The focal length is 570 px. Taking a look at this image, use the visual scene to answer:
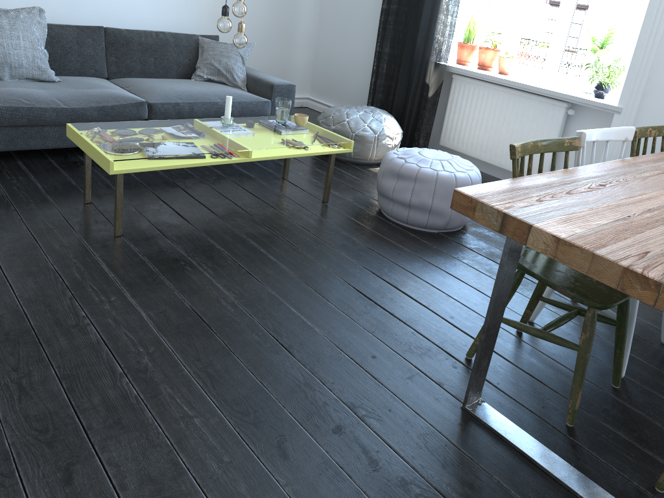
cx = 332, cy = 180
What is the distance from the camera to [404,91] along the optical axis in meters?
4.82

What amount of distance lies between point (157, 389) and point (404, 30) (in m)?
3.72

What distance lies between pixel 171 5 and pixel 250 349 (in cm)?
361

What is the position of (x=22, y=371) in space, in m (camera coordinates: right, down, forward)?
(-0.93, 0.57, 1.72)

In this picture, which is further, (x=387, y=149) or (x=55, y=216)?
(x=387, y=149)

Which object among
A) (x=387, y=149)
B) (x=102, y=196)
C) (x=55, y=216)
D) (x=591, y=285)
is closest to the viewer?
(x=591, y=285)

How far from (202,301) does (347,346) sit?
1.94 feet

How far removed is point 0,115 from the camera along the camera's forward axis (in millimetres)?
3136

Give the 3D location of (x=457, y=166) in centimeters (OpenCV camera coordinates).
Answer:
(71, -8, 325)

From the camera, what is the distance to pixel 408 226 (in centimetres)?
326

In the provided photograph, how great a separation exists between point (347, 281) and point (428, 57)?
2.60 m

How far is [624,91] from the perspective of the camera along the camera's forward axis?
3.56m

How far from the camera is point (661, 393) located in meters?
2.08

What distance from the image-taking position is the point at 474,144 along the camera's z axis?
4.51 metres

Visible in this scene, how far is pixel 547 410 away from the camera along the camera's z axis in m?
1.90

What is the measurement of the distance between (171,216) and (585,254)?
211 centimetres

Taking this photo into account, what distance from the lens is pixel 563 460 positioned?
167 cm

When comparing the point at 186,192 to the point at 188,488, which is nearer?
the point at 188,488

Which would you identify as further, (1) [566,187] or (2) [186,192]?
(2) [186,192]

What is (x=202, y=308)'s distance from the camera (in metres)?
2.17

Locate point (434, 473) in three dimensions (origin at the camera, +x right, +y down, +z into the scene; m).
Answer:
(0.28, 0.81, 1.57)

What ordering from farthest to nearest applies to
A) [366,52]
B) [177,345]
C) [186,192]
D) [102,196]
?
[366,52]
[186,192]
[102,196]
[177,345]

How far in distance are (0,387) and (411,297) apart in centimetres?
155
